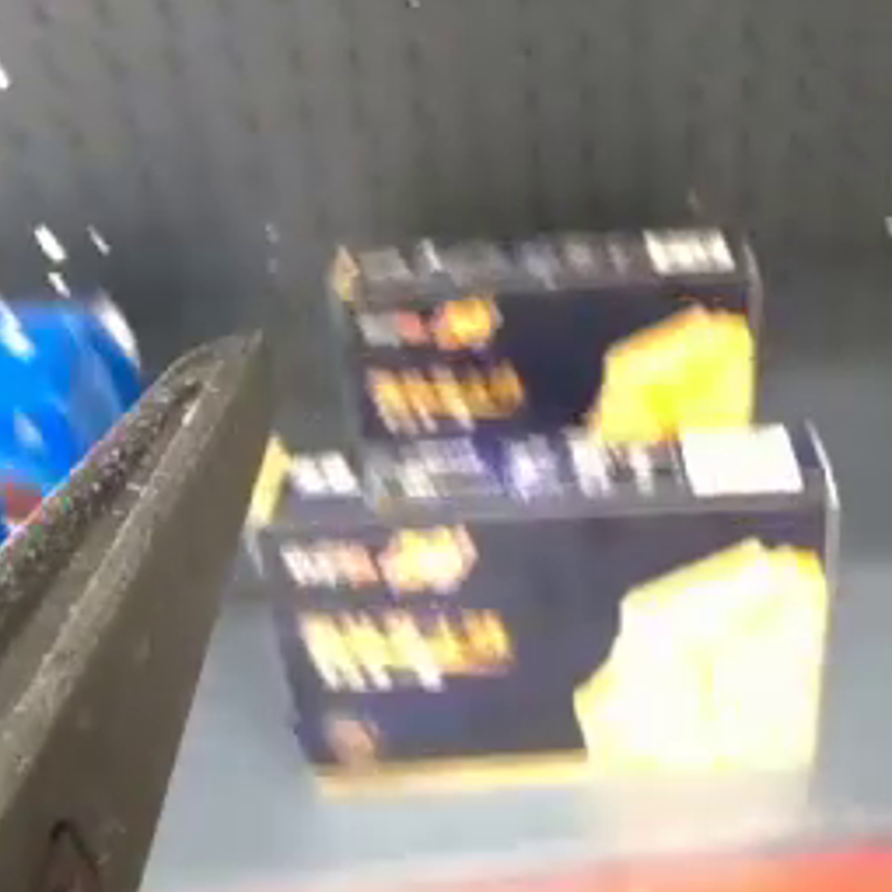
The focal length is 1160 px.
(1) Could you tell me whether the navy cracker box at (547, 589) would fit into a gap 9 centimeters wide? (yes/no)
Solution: No
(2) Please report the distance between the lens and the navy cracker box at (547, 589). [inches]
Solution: 13.1
